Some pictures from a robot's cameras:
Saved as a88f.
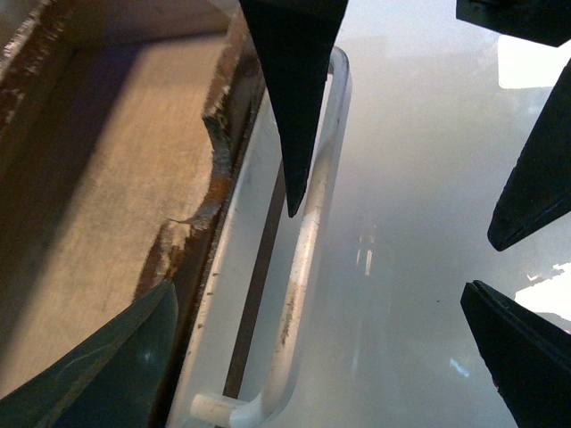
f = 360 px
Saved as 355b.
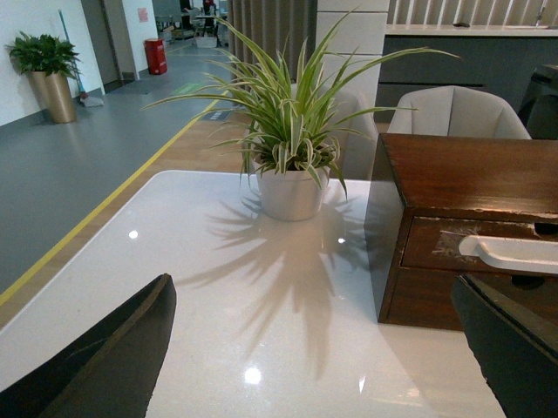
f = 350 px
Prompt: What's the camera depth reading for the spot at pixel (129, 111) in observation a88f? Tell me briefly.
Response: 260 millimeters or so.

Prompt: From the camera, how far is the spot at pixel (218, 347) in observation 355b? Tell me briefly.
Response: The camera is 487 millimeters from the spot at pixel (218, 347) in observation 355b.

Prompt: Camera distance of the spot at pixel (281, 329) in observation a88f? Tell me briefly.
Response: The spot at pixel (281, 329) in observation a88f sits about 110 millimeters away.

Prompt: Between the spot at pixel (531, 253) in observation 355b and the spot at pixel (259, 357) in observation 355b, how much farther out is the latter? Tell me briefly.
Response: Just about 65 millimeters.

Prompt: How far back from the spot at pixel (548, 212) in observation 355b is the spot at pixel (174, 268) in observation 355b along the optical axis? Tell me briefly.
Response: My estimate is 237 millimeters.

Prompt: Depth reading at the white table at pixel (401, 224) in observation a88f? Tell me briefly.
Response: I'd say 292 millimeters.

